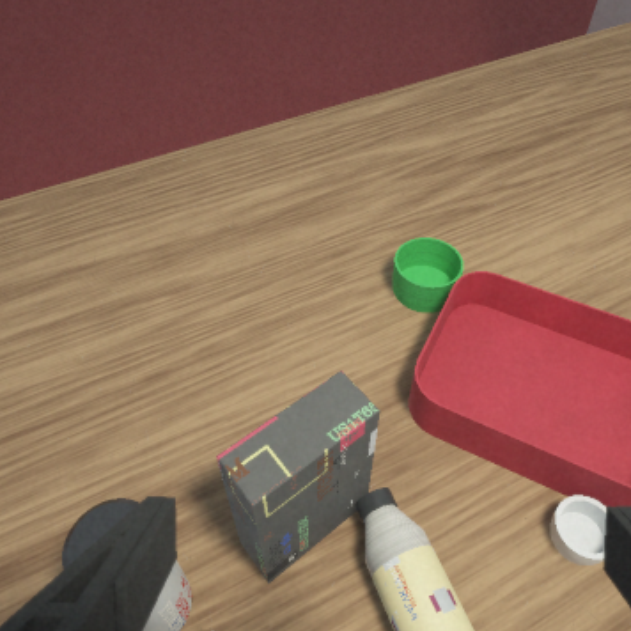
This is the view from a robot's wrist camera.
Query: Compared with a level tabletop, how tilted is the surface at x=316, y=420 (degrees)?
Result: Around 0 deg.
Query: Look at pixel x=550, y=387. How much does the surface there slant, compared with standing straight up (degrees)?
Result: Around 90 deg.
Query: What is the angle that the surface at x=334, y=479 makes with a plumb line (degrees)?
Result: Around 0 deg.
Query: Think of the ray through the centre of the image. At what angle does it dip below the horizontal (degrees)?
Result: Around 52 deg.
